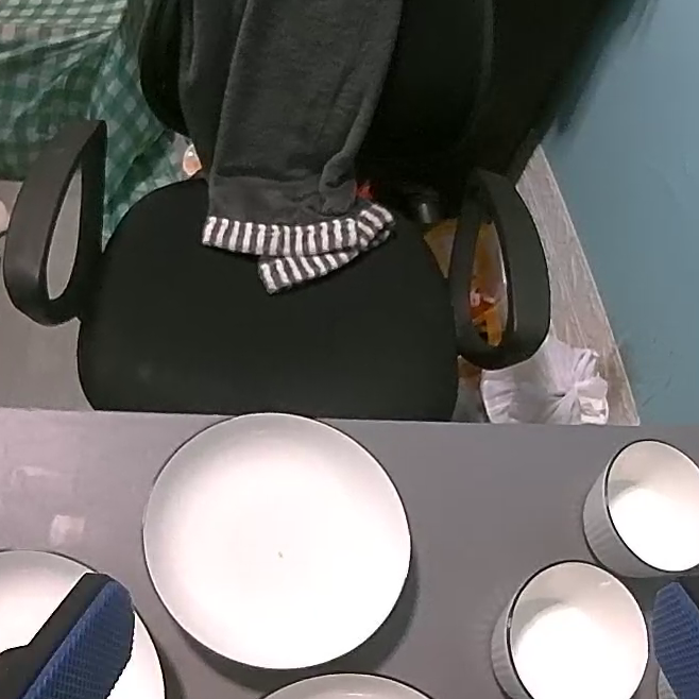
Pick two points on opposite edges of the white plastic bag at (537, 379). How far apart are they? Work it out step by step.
Physical size ≈ 19.7 cm
Opposite edges: (481, 379), (603, 379)
Size in pixels = 603 − 481 = 122 px
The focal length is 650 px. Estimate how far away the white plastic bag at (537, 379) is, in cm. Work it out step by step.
Distance = focal length × physical size ÷ size in pixels = 650 × 19.7 ÷ 122 = 105.0 cm
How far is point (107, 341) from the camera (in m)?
0.703
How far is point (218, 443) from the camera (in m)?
0.423
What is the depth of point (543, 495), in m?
0.507
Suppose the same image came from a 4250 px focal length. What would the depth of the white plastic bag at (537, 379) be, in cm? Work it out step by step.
Distance = focal length × physical size ÷ size in pixels = 4250 × 19.7 ÷ 122 = 686.3 cm
